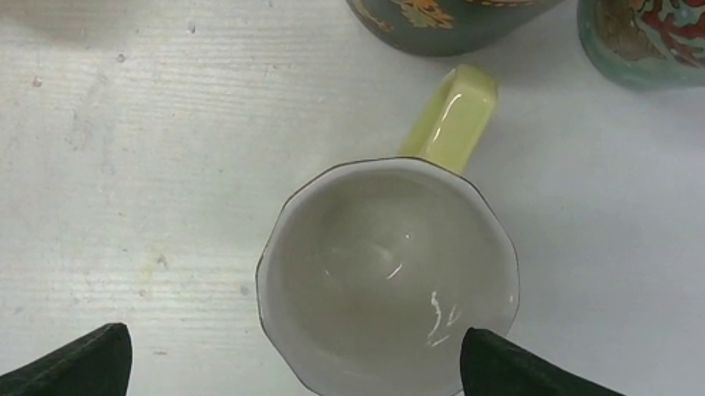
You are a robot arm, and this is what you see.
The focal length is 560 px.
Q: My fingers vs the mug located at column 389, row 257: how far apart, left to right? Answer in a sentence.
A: The TCP must translate sideways to align with the mug located at column 389, row 257, by 4.5 cm to the right.
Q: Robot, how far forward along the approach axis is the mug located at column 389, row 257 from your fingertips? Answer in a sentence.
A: Projected onto the approach axis, the distance from the fingertips to the mug located at column 389, row 257 comes to 10.5 cm.
